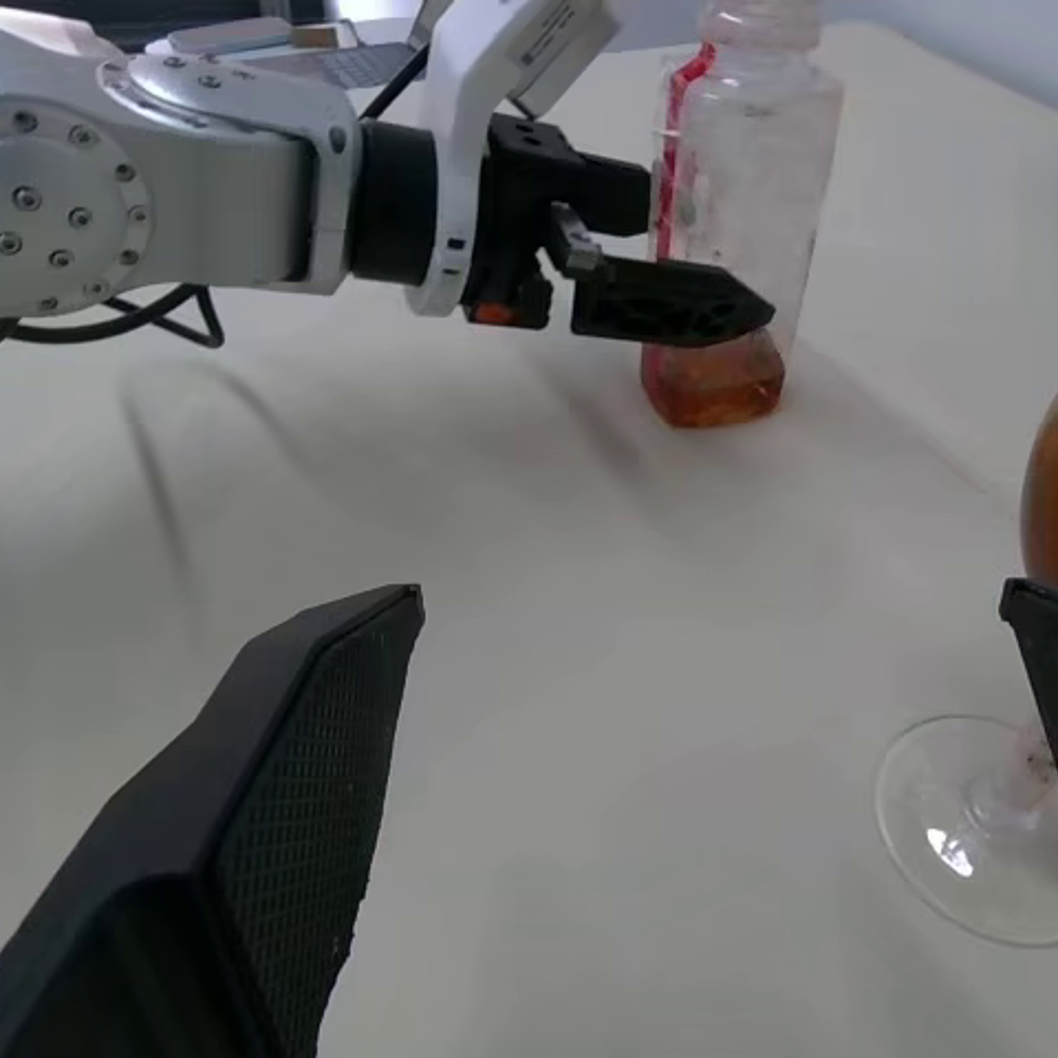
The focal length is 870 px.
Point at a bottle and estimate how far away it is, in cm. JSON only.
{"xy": [750, 111], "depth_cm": 26.9}
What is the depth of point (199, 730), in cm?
6.7
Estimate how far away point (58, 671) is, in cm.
25.7
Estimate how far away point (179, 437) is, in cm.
33.2
